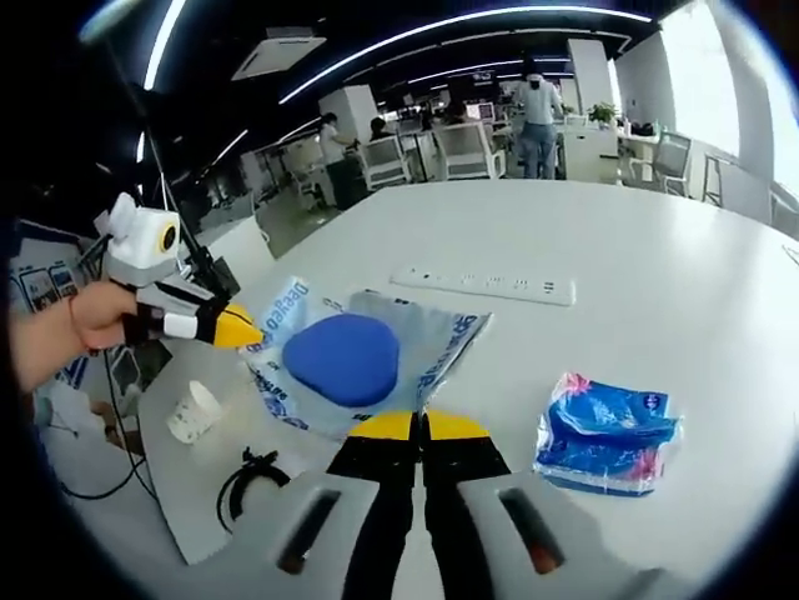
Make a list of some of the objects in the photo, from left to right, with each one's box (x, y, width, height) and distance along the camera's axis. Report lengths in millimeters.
plastic packaging bag: [241, 278, 250, 162]; 159 mm
blue rounded pad: [282, 314, 118, 94]; 176 mm
office chair: [360, 136, 51, 55]; 2593 mm
white power strip: [390, 268, 186, 38]; 326 mm
office chair: [433, 122, 73, 58]; 2063 mm
green potted plant: [588, 102, 27, 27]; 1886 mm

